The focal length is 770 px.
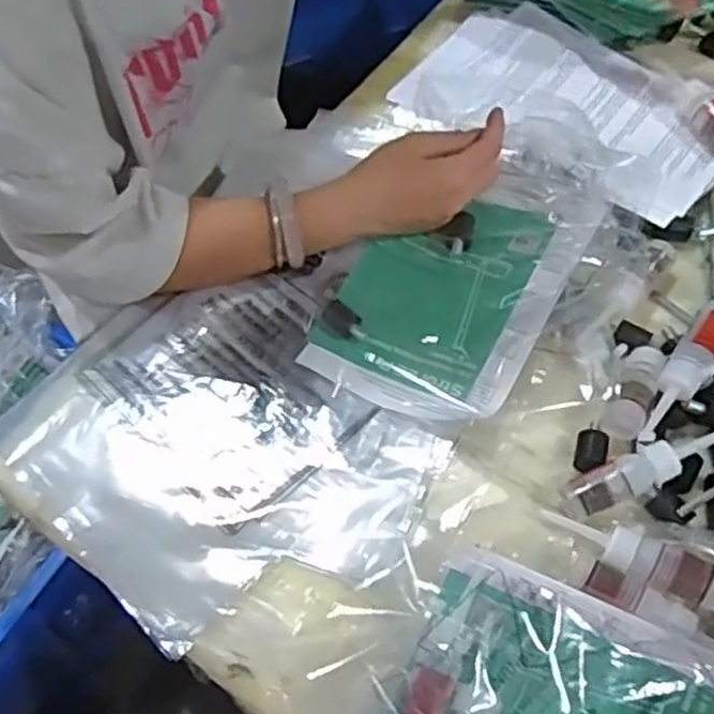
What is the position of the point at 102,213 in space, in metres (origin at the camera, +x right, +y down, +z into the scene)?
(-0.171, -0.095, 0.505)

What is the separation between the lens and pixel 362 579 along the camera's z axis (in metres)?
0.464

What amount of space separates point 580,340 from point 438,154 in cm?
16.6

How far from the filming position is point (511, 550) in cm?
48.8

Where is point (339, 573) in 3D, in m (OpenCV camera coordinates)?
(-0.011, 0.135, 0.468)

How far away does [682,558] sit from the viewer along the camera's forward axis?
457 millimetres

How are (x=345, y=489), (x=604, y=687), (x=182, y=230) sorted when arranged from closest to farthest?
(x=604, y=687) → (x=345, y=489) → (x=182, y=230)

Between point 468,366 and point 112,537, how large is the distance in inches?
10.57

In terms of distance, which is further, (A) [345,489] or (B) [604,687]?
(A) [345,489]

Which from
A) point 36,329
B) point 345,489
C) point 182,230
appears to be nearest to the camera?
point 345,489

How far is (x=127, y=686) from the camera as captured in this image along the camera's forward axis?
1055mm

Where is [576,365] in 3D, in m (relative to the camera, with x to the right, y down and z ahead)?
(0.146, 0.007, 0.534)

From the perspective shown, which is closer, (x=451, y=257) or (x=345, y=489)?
(x=345, y=489)

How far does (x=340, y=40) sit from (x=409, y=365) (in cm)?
123.4

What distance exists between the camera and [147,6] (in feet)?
1.725

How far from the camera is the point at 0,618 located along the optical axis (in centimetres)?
77.5

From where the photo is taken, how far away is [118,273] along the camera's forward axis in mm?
534

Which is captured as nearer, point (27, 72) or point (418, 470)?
point (27, 72)

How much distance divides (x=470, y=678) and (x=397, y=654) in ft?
0.138

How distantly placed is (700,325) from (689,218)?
122mm

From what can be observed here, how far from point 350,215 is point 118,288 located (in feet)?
0.575

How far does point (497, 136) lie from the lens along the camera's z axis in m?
0.578

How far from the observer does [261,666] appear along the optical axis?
0.452 meters
